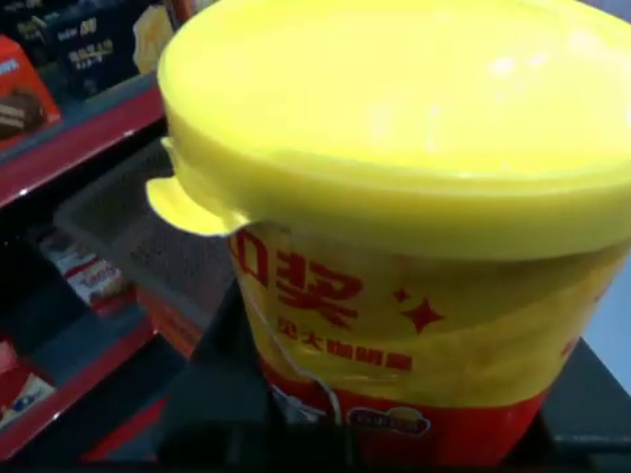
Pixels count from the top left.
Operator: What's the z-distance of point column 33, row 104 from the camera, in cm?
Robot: Close to 55.0 cm.
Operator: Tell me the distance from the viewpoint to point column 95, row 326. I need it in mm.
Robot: Approximately 845 mm.
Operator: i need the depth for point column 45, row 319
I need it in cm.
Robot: About 86.0 cm.
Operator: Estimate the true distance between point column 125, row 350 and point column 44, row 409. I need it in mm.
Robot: 148 mm
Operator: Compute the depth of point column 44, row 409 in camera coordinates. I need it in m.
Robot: Close to 0.752 m.
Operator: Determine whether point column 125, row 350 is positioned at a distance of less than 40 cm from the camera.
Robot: No.
